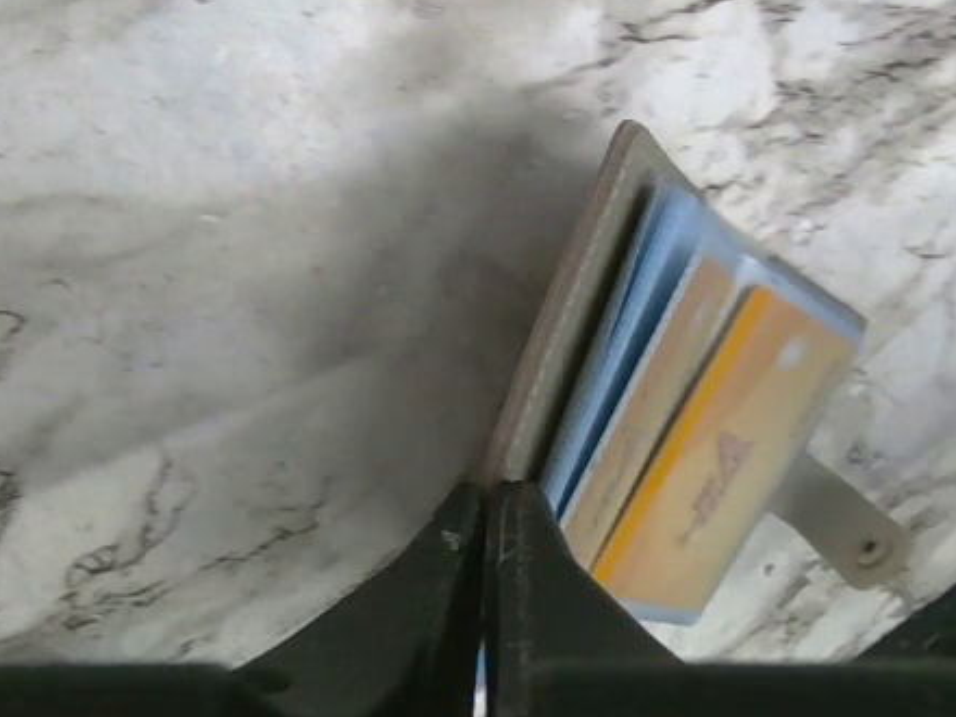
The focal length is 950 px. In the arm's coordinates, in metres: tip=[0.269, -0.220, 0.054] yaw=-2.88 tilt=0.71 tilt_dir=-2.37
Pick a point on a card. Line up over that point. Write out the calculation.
Card: pixel (726, 442)
Spot straight below the gripper: (365, 390)
Offset right in the picture ≈ 0.052 m
Offset up in the picture ≈ -0.009 m
Picture right, in the arm's axes = (cos(yaw), sin(yaw)) = (cos(-2.88), sin(-2.88)) = (-0.966, -0.259)
Picture up, in the arm's axes = (-sin(yaw), cos(yaw)) = (0.259, -0.966)
Move = offset right × picture right + offset up × picture up = 0.052 × (-0.966, -0.259) + (-0.009) × (0.259, -0.966) = (-0.053, -0.005) m
Goal = tip + move = (0.269, -0.220) + (-0.053, -0.005) = (0.216, -0.225) m
Length of the move = √((-0.053)² + (-0.005)²) = 0.053 m
Lined up before the move (within 0.02 m)? 0.053 ≥ 0.02, so no
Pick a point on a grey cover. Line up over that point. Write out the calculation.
Grey cover: pixel (581, 318)
Spot straight below the gripper: (365, 390)
Offset right in the picture ≈ 0.019 m
Offset up in the picture ≈ 0.025 m
Picture right, in the arm's axes = (cos(yaw), sin(yaw)) = (cos(-2.88), sin(-2.88)) = (-0.966, -0.259)
Picture up, in the arm's axes = (-sin(yaw), cos(yaw)) = (0.259, -0.966)
Move = offset right × picture right + offset up × picture up = 0.019 × (-0.966, -0.259) + 0.025 × (0.259, -0.966) = (-0.012, -0.029) m
Goal = tip + move = (0.269, -0.220) + (-0.012, -0.029) = (0.257, -0.249) m
Length of the move = √((-0.012)² + (-0.029)²) = 0.031 m
Lined up before the move (within 0.02 m)? 0.031 ≥ 0.02, so no
